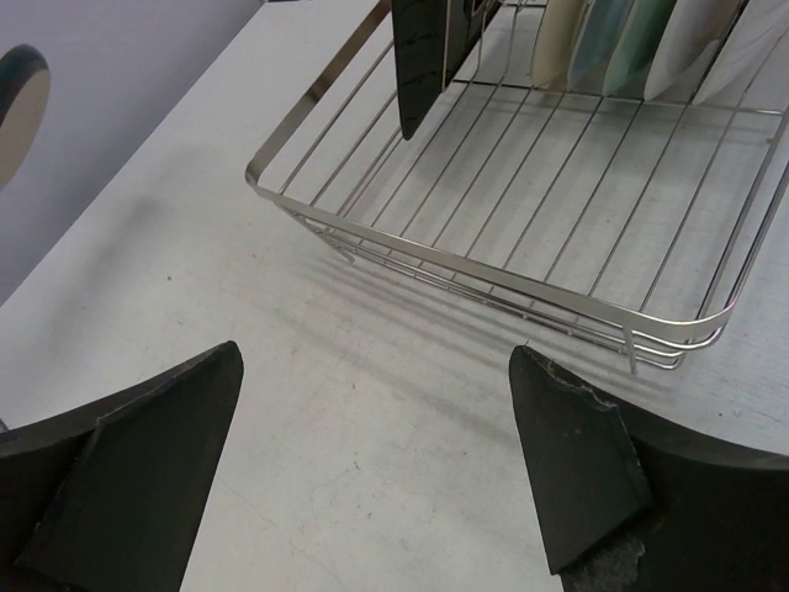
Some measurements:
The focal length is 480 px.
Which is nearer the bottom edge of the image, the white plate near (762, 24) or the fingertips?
the fingertips
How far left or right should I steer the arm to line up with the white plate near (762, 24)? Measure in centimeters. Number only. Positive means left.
-19.8
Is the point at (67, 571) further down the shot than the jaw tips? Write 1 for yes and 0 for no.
1
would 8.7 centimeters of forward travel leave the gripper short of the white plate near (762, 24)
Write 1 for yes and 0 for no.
1
